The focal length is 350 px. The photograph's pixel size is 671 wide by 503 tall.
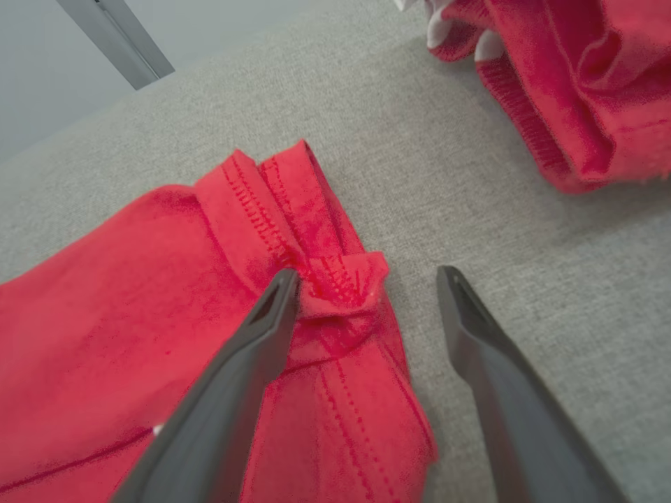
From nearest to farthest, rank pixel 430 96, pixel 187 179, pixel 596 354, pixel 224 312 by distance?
pixel 596 354
pixel 224 312
pixel 430 96
pixel 187 179

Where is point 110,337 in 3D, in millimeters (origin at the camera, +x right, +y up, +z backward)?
(-75, -29, -117)

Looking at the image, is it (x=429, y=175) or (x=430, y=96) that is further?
(x=430, y=96)

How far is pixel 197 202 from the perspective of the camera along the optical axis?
129mm

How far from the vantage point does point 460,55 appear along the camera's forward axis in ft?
0.476

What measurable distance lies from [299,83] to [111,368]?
161 mm

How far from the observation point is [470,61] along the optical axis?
0.511 feet

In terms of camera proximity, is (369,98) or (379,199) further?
(369,98)

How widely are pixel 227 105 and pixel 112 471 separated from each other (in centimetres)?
18.1

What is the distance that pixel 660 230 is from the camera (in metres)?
0.094

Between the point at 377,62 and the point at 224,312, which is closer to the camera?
the point at 224,312

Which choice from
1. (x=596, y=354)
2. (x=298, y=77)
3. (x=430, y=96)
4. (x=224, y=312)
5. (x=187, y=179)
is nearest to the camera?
(x=596, y=354)

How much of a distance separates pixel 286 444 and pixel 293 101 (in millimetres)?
159

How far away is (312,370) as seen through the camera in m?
0.098

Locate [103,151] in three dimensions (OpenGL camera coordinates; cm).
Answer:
(-14.6, 6.3, -22.1)

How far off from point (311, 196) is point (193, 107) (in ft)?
0.465

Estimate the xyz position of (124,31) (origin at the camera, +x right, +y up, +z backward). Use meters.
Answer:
(-0.311, 0.325, -0.508)

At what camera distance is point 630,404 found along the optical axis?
0.078m

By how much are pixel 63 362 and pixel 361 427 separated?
0.334 ft

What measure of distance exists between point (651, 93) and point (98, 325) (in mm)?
166

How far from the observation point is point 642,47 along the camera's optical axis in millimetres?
59

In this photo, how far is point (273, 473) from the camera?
89mm

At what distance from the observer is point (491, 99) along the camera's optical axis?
5.47 inches
